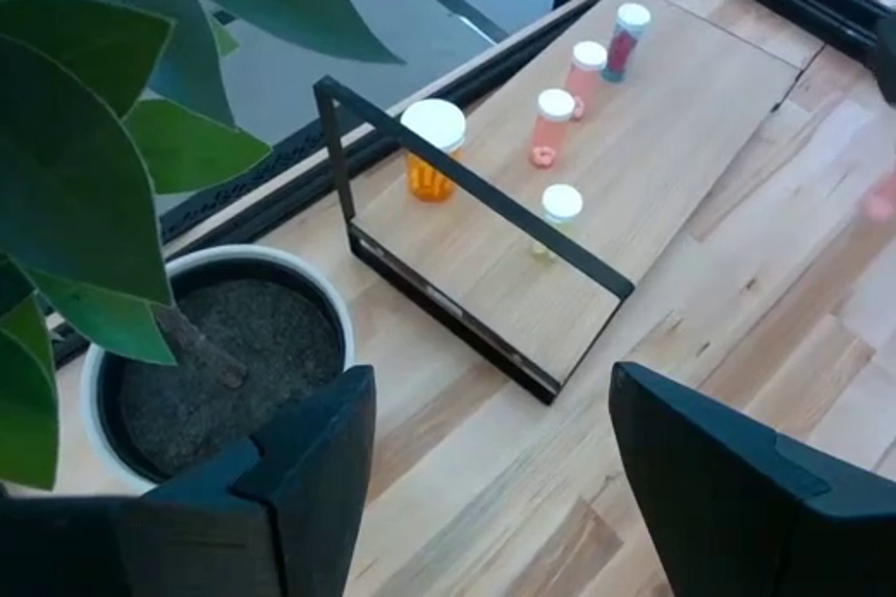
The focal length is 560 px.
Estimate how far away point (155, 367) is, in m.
0.29
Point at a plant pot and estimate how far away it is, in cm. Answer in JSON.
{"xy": [262, 303], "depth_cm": 31.3}
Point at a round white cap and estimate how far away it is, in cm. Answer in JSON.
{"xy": [434, 117], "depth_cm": 38.7}
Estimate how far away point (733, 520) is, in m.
0.07
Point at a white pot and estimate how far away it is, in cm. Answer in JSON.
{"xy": [236, 252], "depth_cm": 30.6}
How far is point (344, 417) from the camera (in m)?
0.08
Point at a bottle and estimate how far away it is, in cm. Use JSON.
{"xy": [558, 100], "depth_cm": 40.5}
